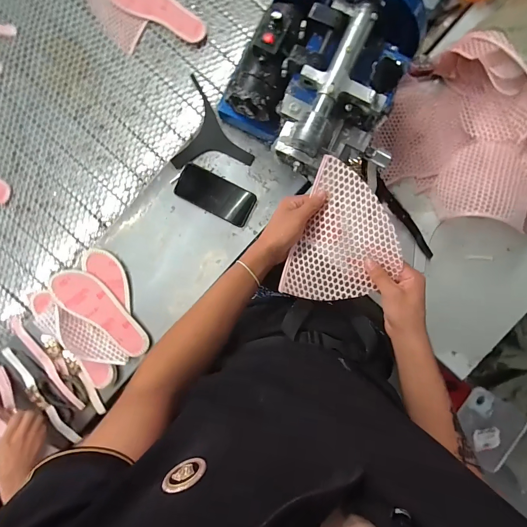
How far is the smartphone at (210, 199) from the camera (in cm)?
66.9
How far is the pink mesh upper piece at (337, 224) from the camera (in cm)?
44.5
